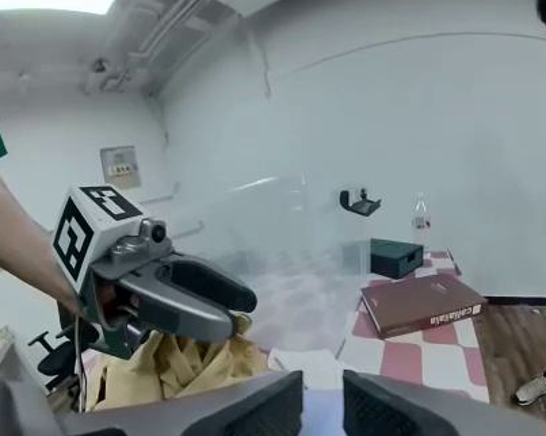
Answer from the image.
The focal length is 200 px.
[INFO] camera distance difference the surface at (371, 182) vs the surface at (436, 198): 0.28m
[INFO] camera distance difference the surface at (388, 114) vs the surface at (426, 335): 1.08m
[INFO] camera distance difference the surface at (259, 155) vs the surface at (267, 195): 1.81m
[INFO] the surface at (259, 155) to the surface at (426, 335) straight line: 2.01m
